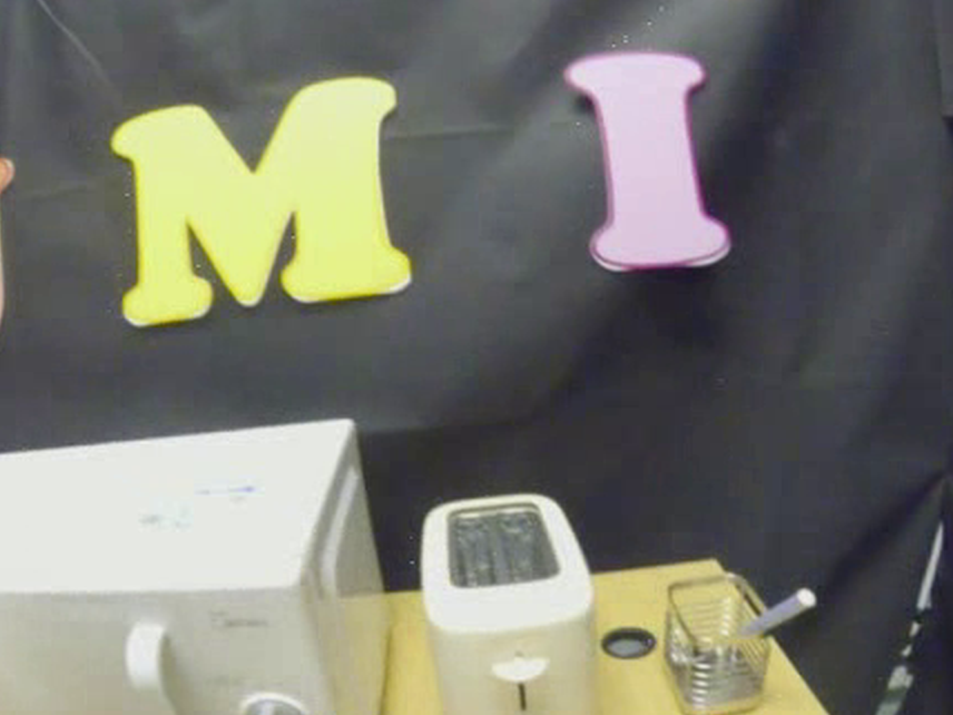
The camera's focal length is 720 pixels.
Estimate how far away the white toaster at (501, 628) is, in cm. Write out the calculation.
True size ≈ 11.9 cm
Opposite edges: (428, 636), (592, 619)
Size in the image = sqrt((592 - 428)^2 + (636 - 619)^2) = 165 px
Distance = focal length * true size / size in the image = 720 * 11.9 / 165 = 51.9 cm
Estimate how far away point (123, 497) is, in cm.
50.7
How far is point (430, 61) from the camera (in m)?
0.730
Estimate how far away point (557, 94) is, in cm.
74.4
